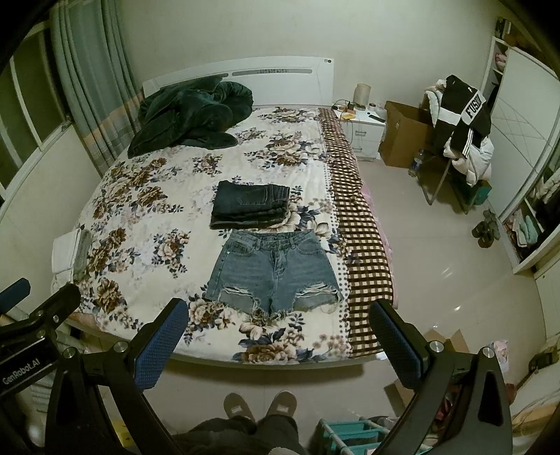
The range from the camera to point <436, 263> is 1328 millimeters.
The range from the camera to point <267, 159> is 1227 millimeters.
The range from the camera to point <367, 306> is 718 millimeters.
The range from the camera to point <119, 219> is 994 millimeters.
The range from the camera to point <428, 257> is 1365 millimeters.
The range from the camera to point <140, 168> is 1254 millimeters.
